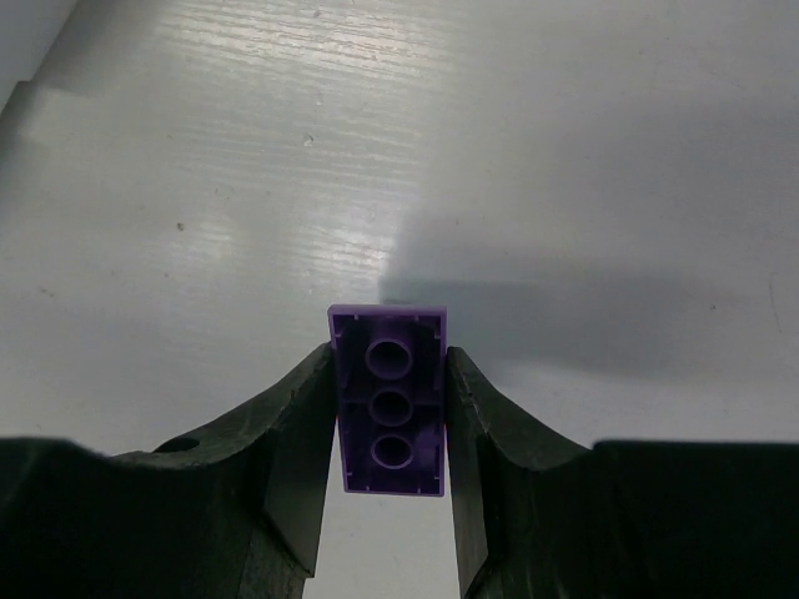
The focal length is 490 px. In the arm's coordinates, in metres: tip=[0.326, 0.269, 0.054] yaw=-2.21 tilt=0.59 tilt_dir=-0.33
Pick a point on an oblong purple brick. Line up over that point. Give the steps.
Oblong purple brick: at (390, 423)
Spot straight below the gripper: (391, 357)
Gap right in the image: about 0.003 m
Gap up in the image: about -0.014 m
Image right, in the arm's axes = (cos(yaw), sin(yaw)) = (cos(-2.21), sin(-2.21)) = (-0.597, -0.803)
Image up, in the arm's axes = (-sin(yaw), cos(yaw)) = (0.803, -0.597)
Move = gap right * image right + gap up * image up = 0.003 * (-0.597, -0.803) + (-0.014) * (0.803, -0.597) = (-0.013, 0.006) m
Target = tip + move = (0.326, 0.269) + (-0.013, 0.006) = (0.313, 0.275) m
Length of the move = sqrt((-0.013)^2 + 0.006^2) = 0.014 m
Already lined up (within 0.02 m)? 0.014 < 0.02, so yes
